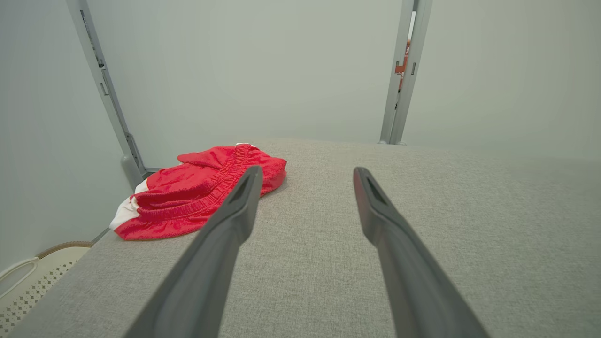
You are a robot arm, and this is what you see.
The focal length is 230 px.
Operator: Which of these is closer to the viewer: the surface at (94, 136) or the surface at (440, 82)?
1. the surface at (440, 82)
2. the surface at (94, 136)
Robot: 2
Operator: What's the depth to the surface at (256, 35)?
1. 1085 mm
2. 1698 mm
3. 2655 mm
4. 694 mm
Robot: 4
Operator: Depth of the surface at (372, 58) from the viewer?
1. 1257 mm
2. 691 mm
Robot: 2
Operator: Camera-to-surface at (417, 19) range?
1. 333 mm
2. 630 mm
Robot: 2
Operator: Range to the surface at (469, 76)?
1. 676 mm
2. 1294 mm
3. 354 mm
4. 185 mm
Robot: 1
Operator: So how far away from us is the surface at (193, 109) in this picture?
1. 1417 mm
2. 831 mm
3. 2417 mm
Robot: 2
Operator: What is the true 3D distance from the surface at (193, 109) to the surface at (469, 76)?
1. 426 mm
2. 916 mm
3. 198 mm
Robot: 2
